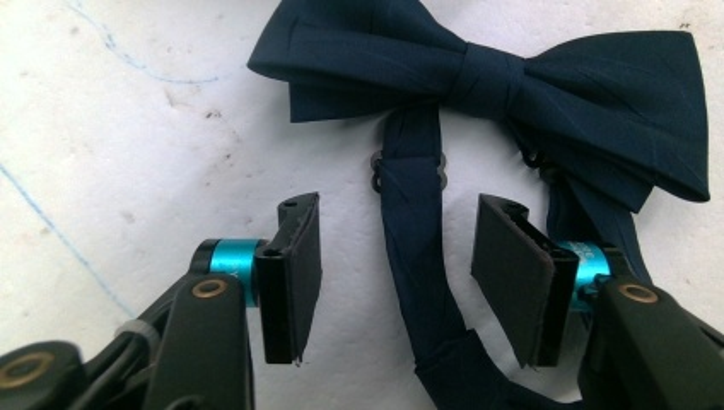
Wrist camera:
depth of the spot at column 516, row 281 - 0.076 metres
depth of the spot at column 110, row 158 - 0.118 metres
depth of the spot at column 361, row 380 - 0.108 metres
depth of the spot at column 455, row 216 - 0.111 metres
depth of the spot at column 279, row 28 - 0.095 metres
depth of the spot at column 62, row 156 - 0.119 metres
